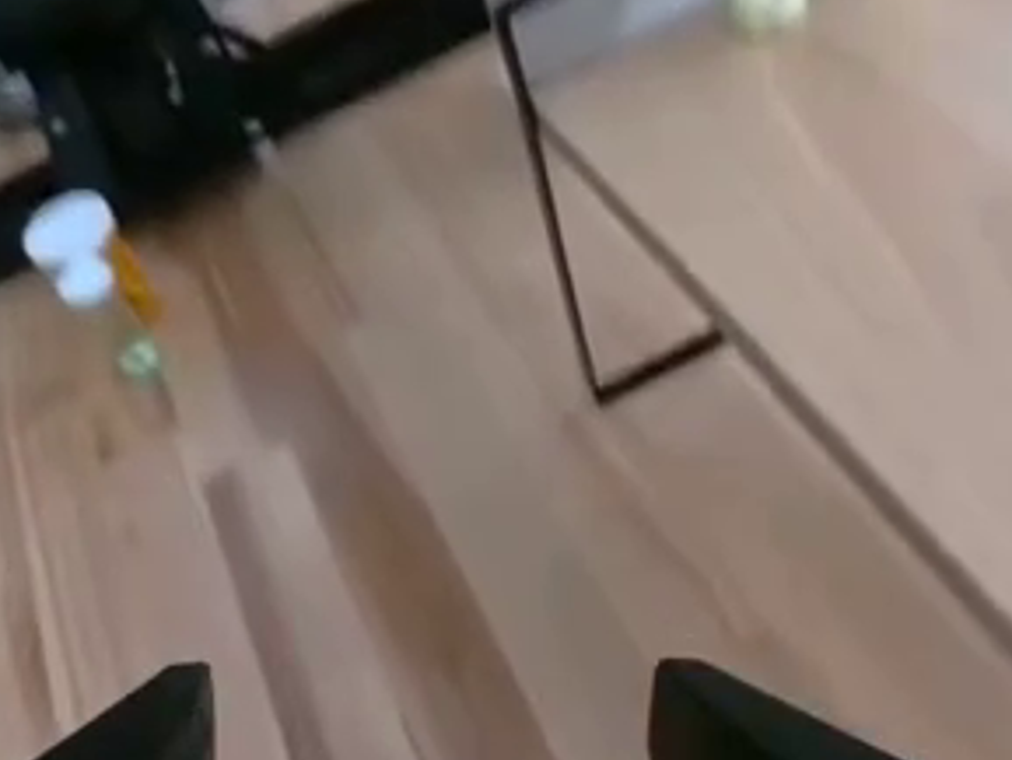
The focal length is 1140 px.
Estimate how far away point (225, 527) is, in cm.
49.7
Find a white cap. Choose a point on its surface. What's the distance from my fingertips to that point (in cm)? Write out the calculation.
Where the fingertips would meet: pixel (458, 706), depth ≈ 10.9 cm
White cap: pixel (68, 229), depth ≈ 55.2 cm
Ahead = object depth - fingertip depth = 55.2 - 10.9 = 44.3 cm
Right of the fingertips ≈ -14.7 cm
Down from the fingertips ≈ -15.6 cm
Total distance = sqrt(ahead^2 + right^2 + down^2) = sqrt(44.3^2 + (-14.7)^2 + (-15.6)^2) = 49.2 cm
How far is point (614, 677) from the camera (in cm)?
39.6
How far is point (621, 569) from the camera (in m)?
0.420
